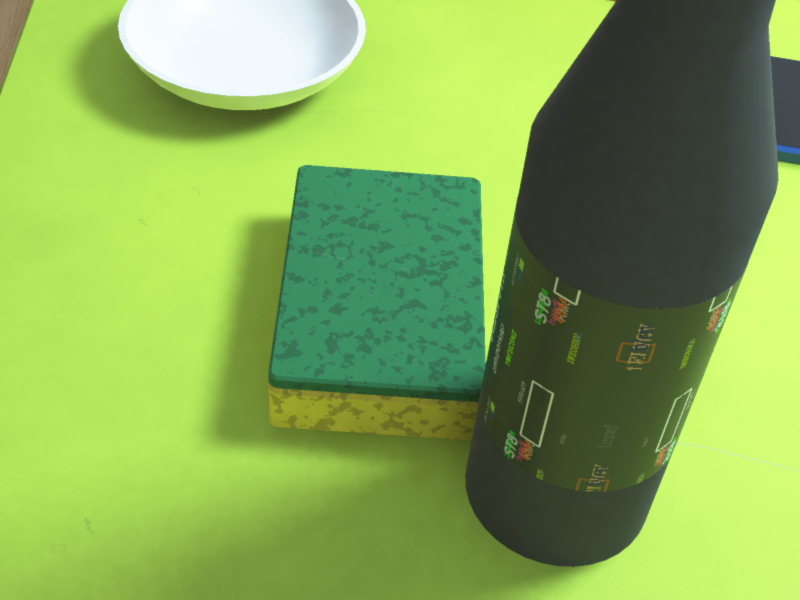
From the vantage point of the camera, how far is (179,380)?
15.66 inches

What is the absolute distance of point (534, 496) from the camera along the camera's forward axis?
1.106 feet

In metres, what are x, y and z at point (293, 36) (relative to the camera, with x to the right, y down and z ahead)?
(-0.049, -0.122, 0.539)

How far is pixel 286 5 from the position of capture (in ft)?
1.79

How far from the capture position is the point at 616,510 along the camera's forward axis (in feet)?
1.11

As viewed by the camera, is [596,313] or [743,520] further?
[743,520]

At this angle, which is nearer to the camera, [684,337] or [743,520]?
[684,337]

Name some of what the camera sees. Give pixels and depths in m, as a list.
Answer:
- sponge (380, 305): 0.392 m

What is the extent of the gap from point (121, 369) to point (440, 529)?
124mm

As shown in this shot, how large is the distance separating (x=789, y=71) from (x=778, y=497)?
0.24m

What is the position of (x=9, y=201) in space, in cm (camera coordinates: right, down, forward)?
(-15.3, -3.8, 45.4)

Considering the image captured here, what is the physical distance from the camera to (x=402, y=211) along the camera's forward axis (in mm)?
426

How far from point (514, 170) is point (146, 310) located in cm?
16.7

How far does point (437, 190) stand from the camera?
1.429 ft

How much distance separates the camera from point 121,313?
1.369ft

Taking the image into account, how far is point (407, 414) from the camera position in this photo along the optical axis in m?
0.38

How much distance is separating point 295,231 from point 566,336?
15.1 centimetres

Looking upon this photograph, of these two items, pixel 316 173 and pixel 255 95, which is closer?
pixel 316 173
